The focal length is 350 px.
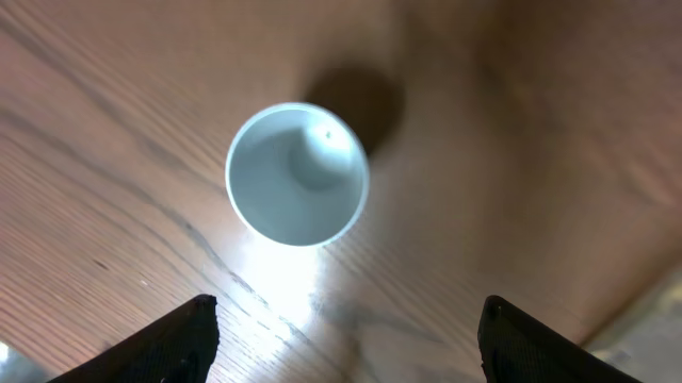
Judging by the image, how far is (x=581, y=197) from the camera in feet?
0.821

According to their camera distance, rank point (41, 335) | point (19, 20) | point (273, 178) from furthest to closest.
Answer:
point (41, 335)
point (19, 20)
point (273, 178)

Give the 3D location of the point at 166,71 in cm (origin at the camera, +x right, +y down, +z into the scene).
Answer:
(-13.1, -9.0, 25.5)

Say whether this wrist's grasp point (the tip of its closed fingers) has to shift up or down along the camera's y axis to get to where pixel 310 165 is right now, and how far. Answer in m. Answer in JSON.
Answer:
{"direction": "up", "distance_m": 0.054}

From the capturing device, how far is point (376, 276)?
276 mm

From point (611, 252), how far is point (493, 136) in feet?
0.417

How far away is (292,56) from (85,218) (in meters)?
0.219

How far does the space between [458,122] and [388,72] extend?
2.41 inches

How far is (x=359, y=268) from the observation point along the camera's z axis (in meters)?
0.276

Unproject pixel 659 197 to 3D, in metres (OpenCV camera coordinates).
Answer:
(0.227, 0.004, 0.246)

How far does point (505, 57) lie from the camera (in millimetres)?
235

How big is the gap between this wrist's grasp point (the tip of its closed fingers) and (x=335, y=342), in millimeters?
218

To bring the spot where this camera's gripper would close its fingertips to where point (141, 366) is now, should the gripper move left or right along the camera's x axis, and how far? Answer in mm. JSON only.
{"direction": "left", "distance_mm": 37}

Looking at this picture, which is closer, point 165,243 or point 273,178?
point 273,178

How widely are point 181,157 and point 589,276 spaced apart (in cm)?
32.7

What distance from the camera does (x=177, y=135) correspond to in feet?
0.869

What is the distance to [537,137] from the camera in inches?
9.61

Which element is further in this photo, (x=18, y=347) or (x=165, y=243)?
(x=18, y=347)

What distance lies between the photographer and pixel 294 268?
11.05 inches

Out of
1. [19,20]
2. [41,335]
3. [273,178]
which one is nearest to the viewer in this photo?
[273,178]

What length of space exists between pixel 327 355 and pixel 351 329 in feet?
0.110

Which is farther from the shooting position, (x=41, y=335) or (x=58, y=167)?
(x=41, y=335)

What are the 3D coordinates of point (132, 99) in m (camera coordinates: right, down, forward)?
(-0.161, -0.071, 0.262)

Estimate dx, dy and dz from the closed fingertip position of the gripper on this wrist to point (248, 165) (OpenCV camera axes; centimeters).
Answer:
(-5.4, -4.9, 10.7)

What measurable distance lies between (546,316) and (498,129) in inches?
6.09

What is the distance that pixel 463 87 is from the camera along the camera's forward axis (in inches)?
9.50

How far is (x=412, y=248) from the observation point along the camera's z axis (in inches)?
10.59
